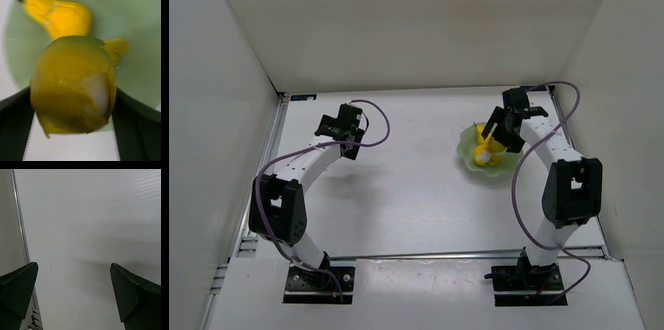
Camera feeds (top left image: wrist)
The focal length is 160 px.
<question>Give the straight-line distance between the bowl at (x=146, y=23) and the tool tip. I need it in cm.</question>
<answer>around 11.9 cm</answer>
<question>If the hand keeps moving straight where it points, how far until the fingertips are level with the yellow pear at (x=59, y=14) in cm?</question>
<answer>around 8.9 cm</answer>
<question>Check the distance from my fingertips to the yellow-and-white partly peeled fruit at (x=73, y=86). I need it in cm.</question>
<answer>around 5.4 cm</answer>
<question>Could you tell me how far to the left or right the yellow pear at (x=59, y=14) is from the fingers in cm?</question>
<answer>1.9 cm left</answer>
